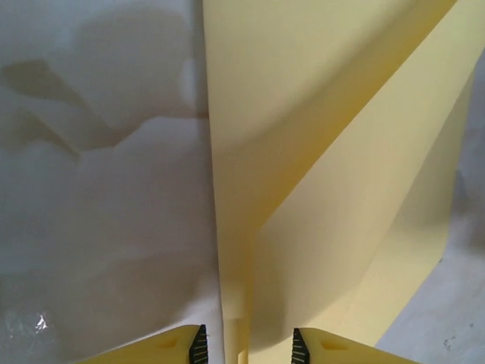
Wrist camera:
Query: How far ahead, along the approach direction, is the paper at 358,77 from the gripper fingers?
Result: Roughly 4 cm ahead of the tips.
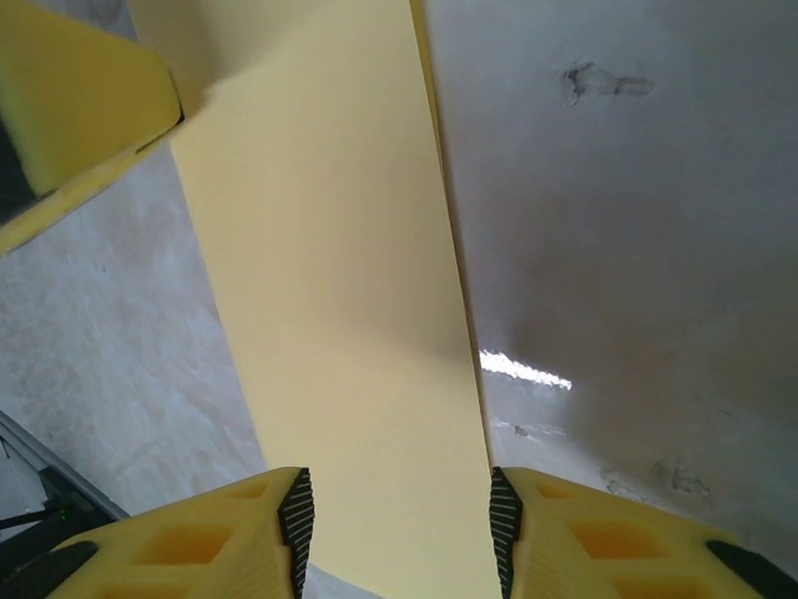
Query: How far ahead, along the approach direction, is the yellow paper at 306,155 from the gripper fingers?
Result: Roughly 6 cm ahead of the tips.
